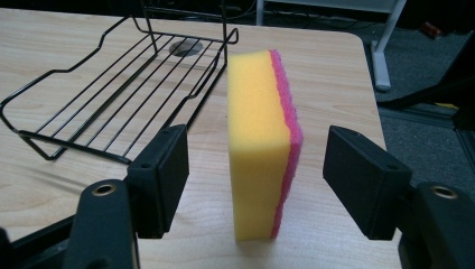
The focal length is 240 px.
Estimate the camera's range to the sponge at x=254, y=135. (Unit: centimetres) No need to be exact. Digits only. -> 10
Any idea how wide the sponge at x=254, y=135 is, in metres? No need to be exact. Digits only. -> 0.03
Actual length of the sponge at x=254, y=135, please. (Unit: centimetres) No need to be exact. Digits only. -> 12
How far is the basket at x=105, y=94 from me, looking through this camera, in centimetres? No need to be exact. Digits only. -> 29
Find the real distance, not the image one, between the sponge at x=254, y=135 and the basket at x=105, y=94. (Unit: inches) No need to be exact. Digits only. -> 10
